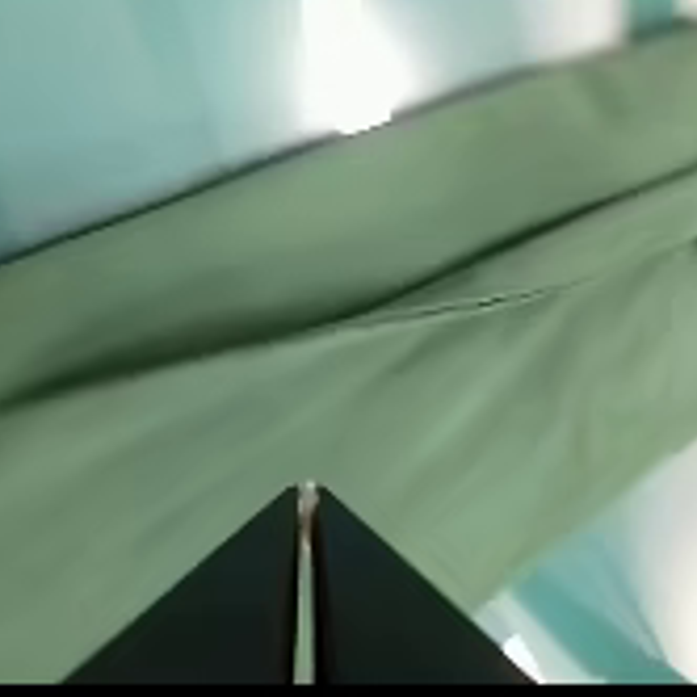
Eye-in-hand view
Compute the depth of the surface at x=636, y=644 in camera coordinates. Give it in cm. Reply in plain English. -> The distance from the camera to the surface at x=636, y=644 is 43.7 centimetres.
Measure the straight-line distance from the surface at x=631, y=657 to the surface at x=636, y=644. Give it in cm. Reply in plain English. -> distance from the surface at x=631, y=657 to the surface at x=636, y=644 is roughly 0.6 centimetres
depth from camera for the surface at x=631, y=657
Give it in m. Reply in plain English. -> The surface at x=631, y=657 appears at a camera distance of 0.437 metres.
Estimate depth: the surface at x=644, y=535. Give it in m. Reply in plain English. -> The surface at x=644, y=535 sits 0.434 metres from the camera.
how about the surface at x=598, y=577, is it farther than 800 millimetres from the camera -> Nope.
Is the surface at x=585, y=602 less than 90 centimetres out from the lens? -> Yep.
